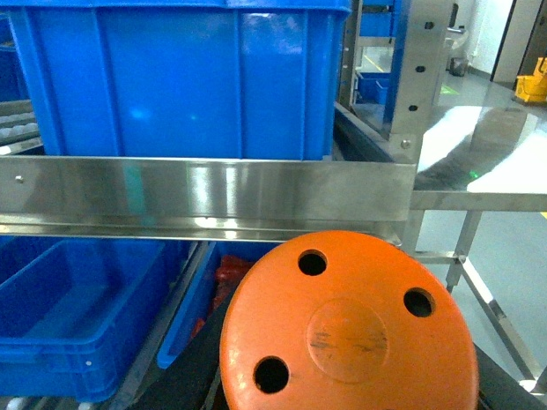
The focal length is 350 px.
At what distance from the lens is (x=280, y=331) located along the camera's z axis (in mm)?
65

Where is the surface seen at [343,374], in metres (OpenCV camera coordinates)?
(0.012, 0.030, 0.062)

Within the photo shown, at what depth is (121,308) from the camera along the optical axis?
765 mm

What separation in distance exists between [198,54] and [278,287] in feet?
1.071

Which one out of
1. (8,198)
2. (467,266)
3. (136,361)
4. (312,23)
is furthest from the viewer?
(467,266)

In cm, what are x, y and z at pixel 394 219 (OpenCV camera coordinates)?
(13.6, 1.6, 39.7)

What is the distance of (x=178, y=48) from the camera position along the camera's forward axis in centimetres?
34.1

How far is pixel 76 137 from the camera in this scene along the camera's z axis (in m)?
0.392

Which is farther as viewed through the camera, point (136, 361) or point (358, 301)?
point (136, 361)

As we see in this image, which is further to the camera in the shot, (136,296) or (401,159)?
(136,296)

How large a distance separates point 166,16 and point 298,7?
0.121m

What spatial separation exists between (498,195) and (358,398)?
697 mm

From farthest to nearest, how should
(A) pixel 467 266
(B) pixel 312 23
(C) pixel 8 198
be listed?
1. (A) pixel 467 266
2. (C) pixel 8 198
3. (B) pixel 312 23

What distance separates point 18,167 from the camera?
1.264 ft

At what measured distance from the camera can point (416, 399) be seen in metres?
0.061

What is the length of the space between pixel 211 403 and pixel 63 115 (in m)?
0.404

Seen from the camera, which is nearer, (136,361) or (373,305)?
(373,305)

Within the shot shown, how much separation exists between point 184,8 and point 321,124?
0.552 feet

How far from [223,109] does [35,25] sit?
192 mm

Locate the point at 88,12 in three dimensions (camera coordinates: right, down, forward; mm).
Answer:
(-171, -178, 335)

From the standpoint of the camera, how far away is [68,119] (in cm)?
38.4

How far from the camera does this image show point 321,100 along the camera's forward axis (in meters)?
0.362

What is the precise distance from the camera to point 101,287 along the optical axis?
3.606 feet
